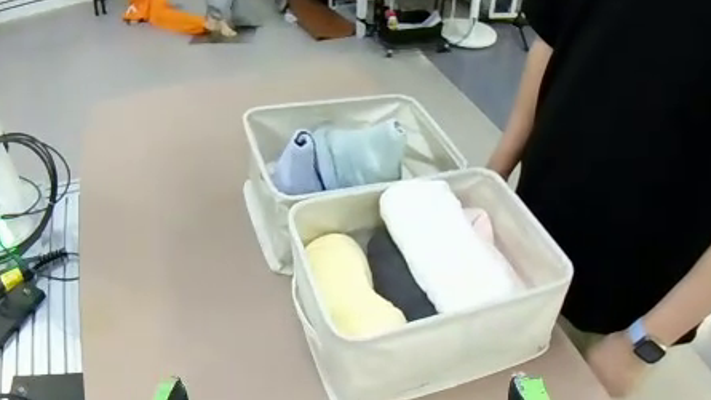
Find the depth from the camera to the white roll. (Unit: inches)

25.9 inches.

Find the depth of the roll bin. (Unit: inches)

23.8 inches.

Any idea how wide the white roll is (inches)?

3.6 inches.

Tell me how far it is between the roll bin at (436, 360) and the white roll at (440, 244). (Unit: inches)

5.3 inches.

